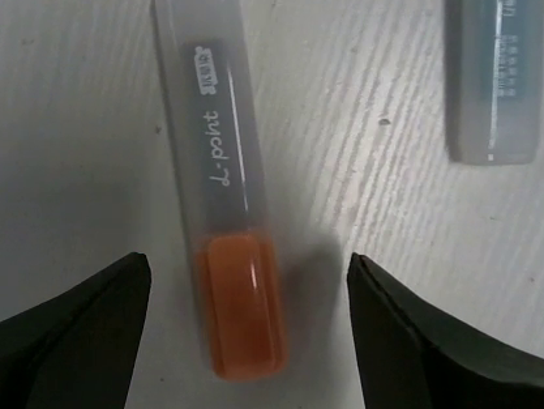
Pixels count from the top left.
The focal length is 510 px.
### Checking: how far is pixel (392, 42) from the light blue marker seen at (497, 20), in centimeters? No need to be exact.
~3cm

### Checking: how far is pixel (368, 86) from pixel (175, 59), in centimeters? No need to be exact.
~6cm

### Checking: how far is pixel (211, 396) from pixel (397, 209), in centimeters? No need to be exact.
~8cm

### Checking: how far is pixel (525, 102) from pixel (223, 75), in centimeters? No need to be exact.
~9cm

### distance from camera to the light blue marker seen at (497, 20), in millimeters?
~146mm

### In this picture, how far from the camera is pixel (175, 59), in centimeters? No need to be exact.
~14cm

